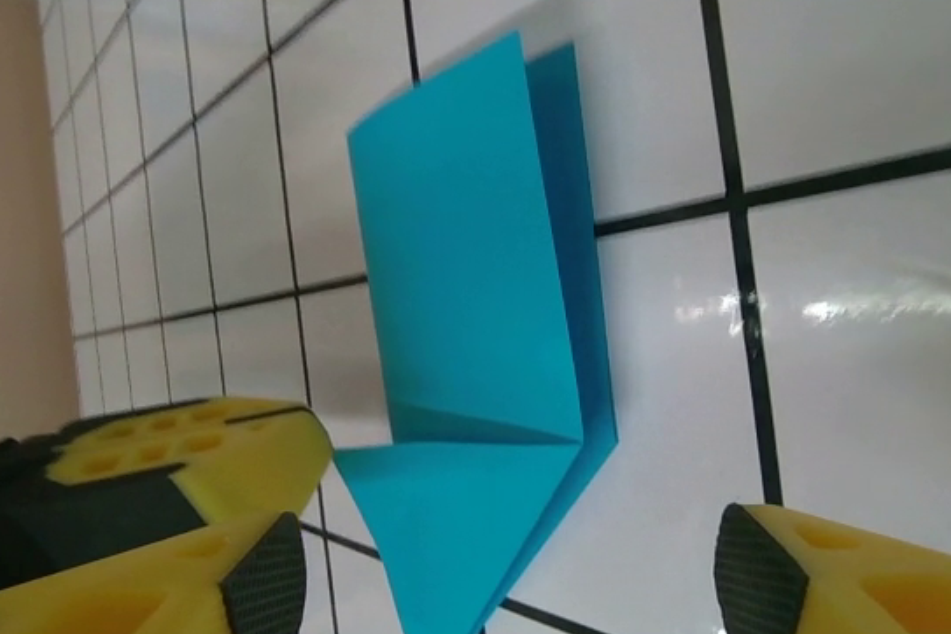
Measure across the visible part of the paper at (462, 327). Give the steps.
Physical size ≈ 15.0 cm
Endpoints: (436, 75), (493, 610)
Apparent size = √((493 − 436)² + (610 − 75)²) = 538 px
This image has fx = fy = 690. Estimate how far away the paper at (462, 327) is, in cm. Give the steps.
Depth = focal length × physical size / apparent size = 690 × 15.0 / 538 = 19.2 cm
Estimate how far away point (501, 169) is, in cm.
17.1
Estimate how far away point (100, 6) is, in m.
0.491
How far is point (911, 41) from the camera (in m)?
0.110
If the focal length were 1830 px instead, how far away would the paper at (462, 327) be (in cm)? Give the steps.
Depth = focal length × physical size / apparent size = 1830 × 15.0 / 538 = 51.0 cm
